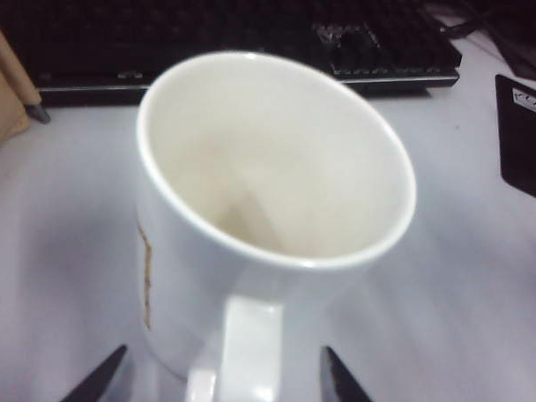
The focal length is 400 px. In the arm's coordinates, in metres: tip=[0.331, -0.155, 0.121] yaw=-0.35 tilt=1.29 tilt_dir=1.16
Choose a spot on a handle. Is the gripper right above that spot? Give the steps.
Handle: pixel (248, 377)
Going straight down, the gripper lands at: (224, 353)
Error right in the image ≈ 0.006 m
Error up in the image ≈ -0.004 m
Image right, in the arm's axes = (cos(yaw), sin(yaw)) = (cos(-0.35), sin(-0.35)) = (0.939, -0.343)
Image up, in the arm's axes = (-sin(yaw), cos(yaw)) = (0.343, 0.939)
Move = error right × image right + error up × image up = 0.006 × (0.939, -0.343) + (-0.004) × (0.343, 0.939) = (0.004, -0.006) m
Target = tip + move = (0.331, -0.155) + (0.004, -0.006) = (0.335, -0.161) m
Length of the move = √(0.004² + (-0.006)²) = 0.007 m
Lined up (within 0.02 m)? 0.007 < 0.02, so yes
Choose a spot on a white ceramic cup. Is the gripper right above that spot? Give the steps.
White ceramic cup: pixel (277, 182)
Going straight down, the gripper lands at: (224, 353)
Error right in the image ≈ 0.017 m
Error up in the image ≈ 0.078 m
Image right, in the arm's axes = (cos(yaw), sin(yaw)) = (cos(-0.35), sin(-0.35)) = (0.939, -0.343)
Image up, in the arm's axes = (-sin(yaw), cos(yaw)) = (0.343, 0.939)
Move = error right × image right + error up × image up = 0.017 × (0.939, -0.343) + 0.078 × (0.343, 0.939) = (0.043, 0.067) m
Target = tip + move = (0.331, -0.155) + (0.043, 0.067) = (0.374, -0.088) m
Length of the move = √(0.043² + 0.067²) = 0.080 m
Lined up (within 0.02 m)? 0.080 ≥ 0.02, so no
